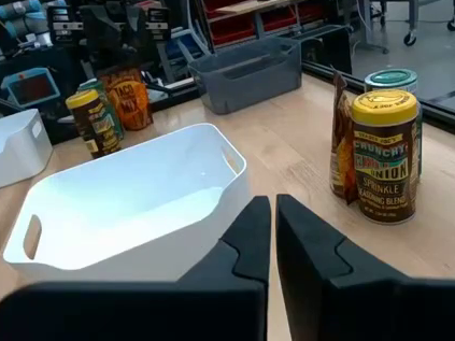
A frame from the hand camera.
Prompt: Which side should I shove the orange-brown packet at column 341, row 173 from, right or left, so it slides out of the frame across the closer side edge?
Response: left

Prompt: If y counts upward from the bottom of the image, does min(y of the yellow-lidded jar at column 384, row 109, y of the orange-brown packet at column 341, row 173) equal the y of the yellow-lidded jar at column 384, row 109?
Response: no

